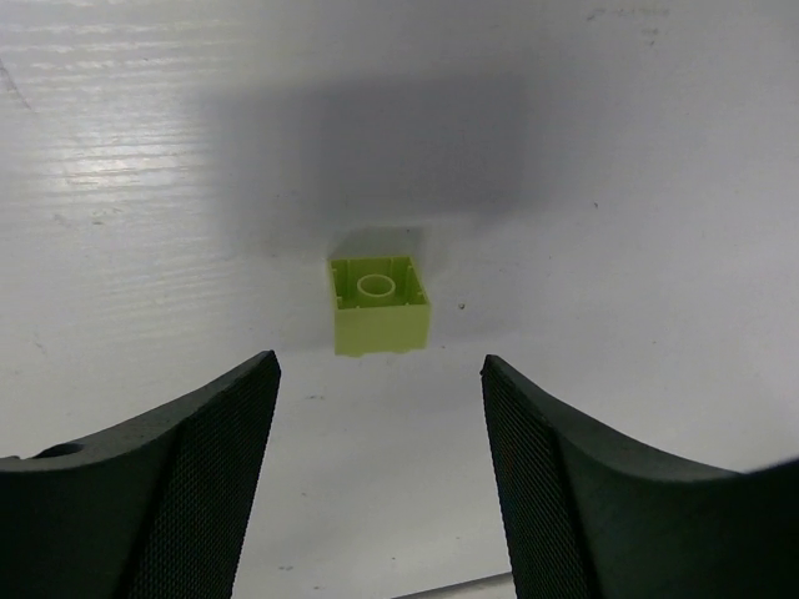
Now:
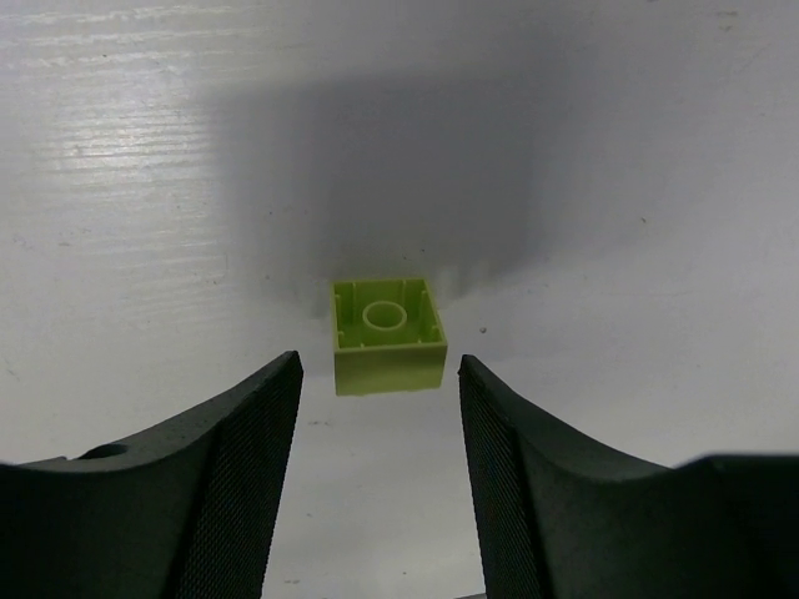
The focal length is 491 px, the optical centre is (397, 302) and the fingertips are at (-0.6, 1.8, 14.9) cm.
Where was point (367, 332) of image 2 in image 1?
[361, 298]
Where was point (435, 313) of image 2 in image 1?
[420, 283]
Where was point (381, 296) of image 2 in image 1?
[372, 270]
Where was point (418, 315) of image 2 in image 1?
[405, 284]
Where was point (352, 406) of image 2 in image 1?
[346, 379]
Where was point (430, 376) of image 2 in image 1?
[416, 336]
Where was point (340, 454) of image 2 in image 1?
[333, 430]
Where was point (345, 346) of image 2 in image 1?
[343, 308]
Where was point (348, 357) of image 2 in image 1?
[346, 317]
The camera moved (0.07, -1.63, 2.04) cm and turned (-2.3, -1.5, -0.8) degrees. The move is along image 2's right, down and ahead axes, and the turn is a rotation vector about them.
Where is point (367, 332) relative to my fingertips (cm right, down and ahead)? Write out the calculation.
In image 1: (361, 298)
Lens distortion: small
Without the rotation = (361, 298) rotated by (2.3, 1.5, 0.8) degrees = (374, 278)
Parallax in y = 278 − 332 = -54 px
Pixels from centre = 278 − 302 = -24 px
Depth = (focal length × move down − pixels from centre × move ahead) ÷ parallax = (491 × (-1.63) − (-24) × 2.04) ÷ (-54) = (-800.33 − (-48.96)) ÷ (-54) = -751.37 ÷ (-54) = 13.9 cm
Right of the camera = (x − centre x) × depth ÷ focal length = (367 − 397) × 13.9 ÷ 491 = -0.8 cm
Down from the camera = (y − centre y) × depth ÷ focal length = (332 − 302) × 13.9 ÷ 491 = 0.8 cm
Offset = (right, down, depth) − fingertips = (-0.8, 0.8, 13.9) − (-0.6, 1.8, 14.9) = (-0.2, -1.0, -1.0) cm
Would the fingertips close on that exact spot? maybe
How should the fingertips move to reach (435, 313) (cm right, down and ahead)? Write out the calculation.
In image 1: (420, 283)
Lens distortion: small
Without the rotation = (420, 283) rotated by (2.3, 1.5, 0.8) degrees = (433, 264)
Parallax in y = 264 − 313 = -49 px
Pixels from centre = 264 − 302 = -38 px
Depth = (focal length × move down − pixels from centre × move ahead) ÷ parallax = (491 × (-1.63) − (-38) × 2.04) ÷ (-49) = (-800.33 − (-77.52)) ÷ (-49) = -722.81 ÷ (-49) = 14.8 cm
Right of the camera = (x − centre x) × depth ÷ focal length = (435 − 397) × 14.8 ÷ 491 = 1.1 cm
Down from the camera = (y − centre y) × depth ÷ focal length = (313 − 302) × 14.8 ÷ 491 = 0.3 cm
Offset = (right, down, depth) − fingertips = (1.1, 0.3, 14.8) − (-0.6, 1.8, 14.9) = (1.7, -1.5, -0.1) cm
Would the fingertips close on that exact spot? maybe
